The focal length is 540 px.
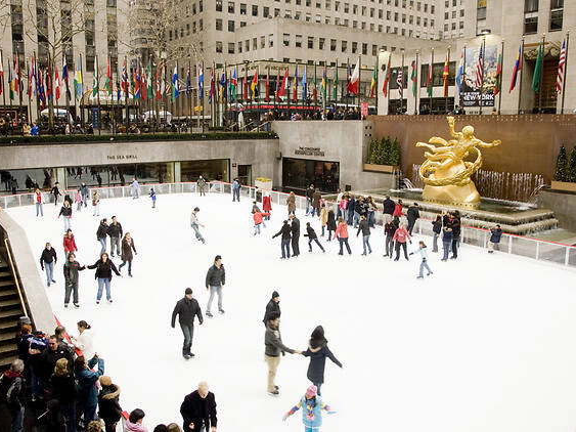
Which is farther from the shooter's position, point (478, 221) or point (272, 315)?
point (478, 221)

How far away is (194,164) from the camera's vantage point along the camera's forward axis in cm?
3535

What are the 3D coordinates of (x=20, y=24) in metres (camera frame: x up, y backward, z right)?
(17.41, -47.52, -24.22)

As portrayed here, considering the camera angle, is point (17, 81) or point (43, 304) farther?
point (17, 81)

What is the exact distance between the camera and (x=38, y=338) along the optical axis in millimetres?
8192

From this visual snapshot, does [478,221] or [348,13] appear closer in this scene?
[478,221]

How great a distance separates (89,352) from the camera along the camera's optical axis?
7997 mm

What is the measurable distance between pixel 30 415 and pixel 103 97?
34.3 m

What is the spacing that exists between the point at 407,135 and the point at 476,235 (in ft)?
42.8

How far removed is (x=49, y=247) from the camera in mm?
12667

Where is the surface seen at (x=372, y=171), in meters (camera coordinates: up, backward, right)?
(2.61, -31.68, 4.97)

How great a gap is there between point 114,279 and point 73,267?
238 cm

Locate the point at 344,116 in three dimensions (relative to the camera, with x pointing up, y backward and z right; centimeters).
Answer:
(648, -3498, 364)

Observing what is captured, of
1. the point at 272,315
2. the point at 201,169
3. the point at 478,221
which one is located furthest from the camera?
the point at 201,169

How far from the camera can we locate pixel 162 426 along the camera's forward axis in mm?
5269

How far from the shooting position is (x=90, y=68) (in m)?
52.5

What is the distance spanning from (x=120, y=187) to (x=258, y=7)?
4717 centimetres

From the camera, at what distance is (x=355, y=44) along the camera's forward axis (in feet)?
219

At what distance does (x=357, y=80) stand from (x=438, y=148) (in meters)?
7.90

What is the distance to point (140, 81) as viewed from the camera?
106 ft

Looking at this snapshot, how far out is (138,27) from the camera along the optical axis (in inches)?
2054

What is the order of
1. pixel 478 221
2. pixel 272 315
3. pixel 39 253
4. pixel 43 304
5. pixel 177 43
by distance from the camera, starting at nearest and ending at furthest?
pixel 272 315 → pixel 43 304 → pixel 39 253 → pixel 478 221 → pixel 177 43

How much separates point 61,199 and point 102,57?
32.2m
